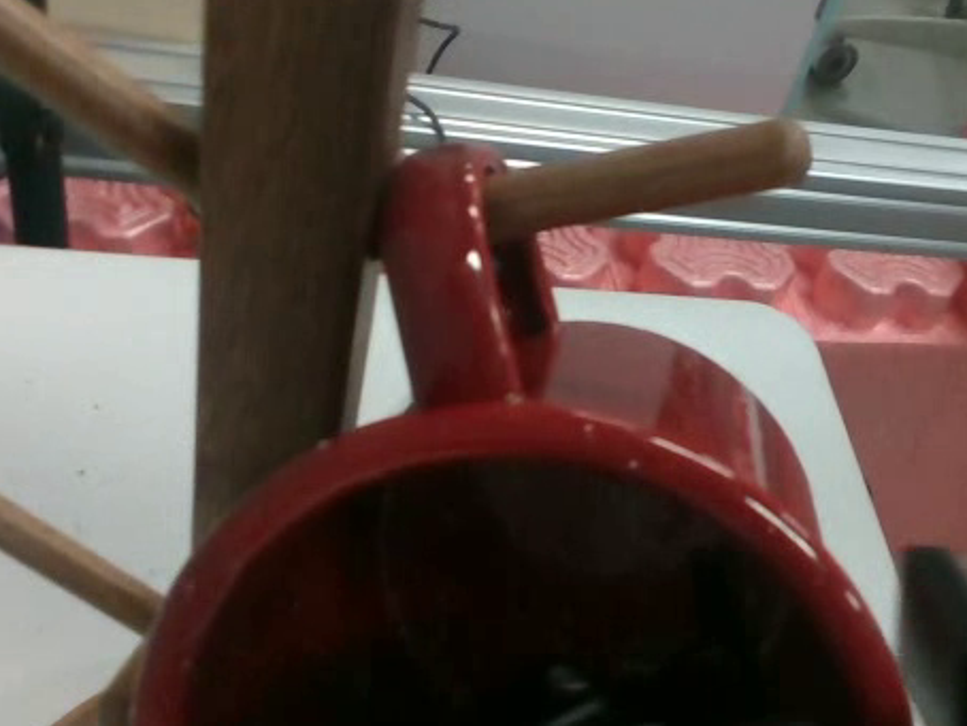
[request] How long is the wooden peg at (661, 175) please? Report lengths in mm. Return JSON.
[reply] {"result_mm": 45}
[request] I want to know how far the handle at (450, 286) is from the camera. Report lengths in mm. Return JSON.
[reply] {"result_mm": 165}
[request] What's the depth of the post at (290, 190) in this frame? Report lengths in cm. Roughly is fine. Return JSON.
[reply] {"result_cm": 17}
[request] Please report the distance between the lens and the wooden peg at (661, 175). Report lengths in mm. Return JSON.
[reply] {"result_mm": 173}
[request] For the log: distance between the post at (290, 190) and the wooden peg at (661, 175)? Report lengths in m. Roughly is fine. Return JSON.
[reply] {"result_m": 0.05}
